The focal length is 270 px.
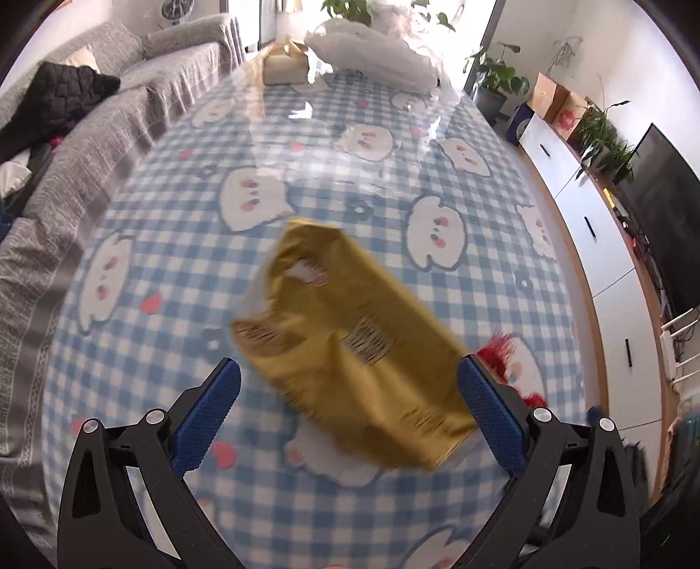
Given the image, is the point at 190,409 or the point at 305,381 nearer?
the point at 190,409

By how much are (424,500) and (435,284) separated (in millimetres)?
190

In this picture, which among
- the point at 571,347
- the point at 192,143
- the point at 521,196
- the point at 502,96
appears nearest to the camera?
the point at 571,347

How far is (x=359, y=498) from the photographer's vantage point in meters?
0.152

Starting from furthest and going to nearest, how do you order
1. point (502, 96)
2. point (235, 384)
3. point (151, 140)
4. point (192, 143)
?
point (502, 96)
point (151, 140)
point (192, 143)
point (235, 384)

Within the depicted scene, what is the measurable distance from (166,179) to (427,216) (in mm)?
325

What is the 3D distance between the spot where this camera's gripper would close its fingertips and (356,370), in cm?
1.7

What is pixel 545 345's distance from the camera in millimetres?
225

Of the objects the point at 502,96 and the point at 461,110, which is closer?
the point at 461,110

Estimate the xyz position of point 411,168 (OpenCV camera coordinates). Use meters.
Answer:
(0.082, -0.155, 0.318)

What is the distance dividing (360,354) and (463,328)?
0.122 meters

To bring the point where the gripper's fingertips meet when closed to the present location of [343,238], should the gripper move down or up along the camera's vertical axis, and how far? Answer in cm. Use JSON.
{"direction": "up", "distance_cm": 6.2}

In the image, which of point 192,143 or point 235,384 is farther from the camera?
point 192,143

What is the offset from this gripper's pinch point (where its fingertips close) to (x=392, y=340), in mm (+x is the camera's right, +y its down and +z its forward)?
(24, -7, 10)

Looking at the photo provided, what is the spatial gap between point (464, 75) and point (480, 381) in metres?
2.168

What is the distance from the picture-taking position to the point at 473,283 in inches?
9.71

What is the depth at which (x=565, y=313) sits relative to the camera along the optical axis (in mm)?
247

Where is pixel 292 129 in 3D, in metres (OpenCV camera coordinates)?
(-0.080, -0.228, 0.334)

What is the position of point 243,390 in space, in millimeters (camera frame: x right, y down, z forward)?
(-77, 76, 179)

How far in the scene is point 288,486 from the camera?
0.151 m

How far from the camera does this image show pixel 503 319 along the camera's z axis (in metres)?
0.233

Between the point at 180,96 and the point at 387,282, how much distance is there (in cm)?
128.8

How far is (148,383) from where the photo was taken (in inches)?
6.56

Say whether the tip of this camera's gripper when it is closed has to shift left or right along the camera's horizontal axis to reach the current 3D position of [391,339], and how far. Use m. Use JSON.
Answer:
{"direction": "right", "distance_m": 0.024}

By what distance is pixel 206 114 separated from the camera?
1.140 ft

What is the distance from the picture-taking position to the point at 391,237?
10.23 inches

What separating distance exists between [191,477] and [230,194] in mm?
274
